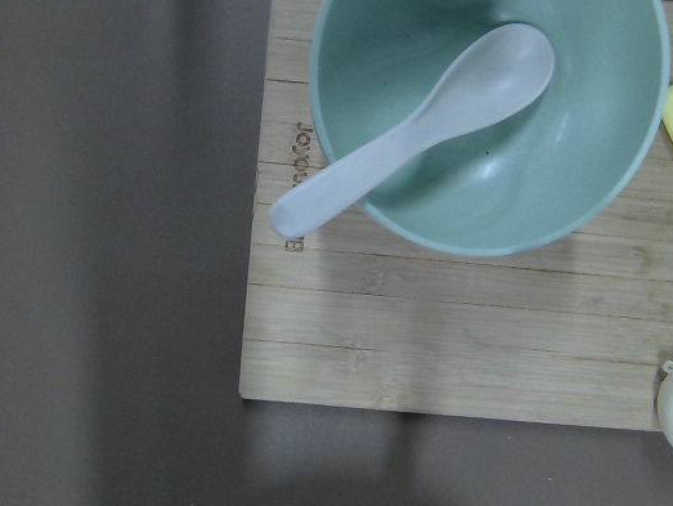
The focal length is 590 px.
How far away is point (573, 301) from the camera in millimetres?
328

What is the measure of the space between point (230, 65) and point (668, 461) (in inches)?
13.57

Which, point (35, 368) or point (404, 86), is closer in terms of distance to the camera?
point (404, 86)

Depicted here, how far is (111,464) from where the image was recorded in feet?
1.159

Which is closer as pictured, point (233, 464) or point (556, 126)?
point (556, 126)

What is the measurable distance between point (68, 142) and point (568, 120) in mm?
268

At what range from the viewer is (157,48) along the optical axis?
340 millimetres

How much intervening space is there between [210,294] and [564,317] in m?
0.201

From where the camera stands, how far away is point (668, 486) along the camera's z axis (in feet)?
1.136

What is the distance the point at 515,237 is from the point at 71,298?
0.253 meters

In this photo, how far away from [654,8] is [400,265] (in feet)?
0.563

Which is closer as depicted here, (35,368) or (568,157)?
(568,157)

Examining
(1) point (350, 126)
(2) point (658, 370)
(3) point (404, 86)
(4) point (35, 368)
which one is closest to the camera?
(1) point (350, 126)

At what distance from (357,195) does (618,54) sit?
0.122m

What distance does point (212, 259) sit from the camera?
346 mm

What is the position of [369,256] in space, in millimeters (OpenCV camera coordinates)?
(19, 2, 329)

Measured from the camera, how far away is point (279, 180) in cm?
32.7

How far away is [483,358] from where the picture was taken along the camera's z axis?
1.085 feet

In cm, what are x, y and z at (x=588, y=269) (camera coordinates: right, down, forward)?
(14.1, 0.9, 32.7)

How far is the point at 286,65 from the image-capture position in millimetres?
324

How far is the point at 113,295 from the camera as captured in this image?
0.348 metres

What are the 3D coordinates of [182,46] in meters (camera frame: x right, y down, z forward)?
(-0.087, -0.117, 0.340)

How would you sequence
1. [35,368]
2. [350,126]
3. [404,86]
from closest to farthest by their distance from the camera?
[350,126] → [404,86] → [35,368]
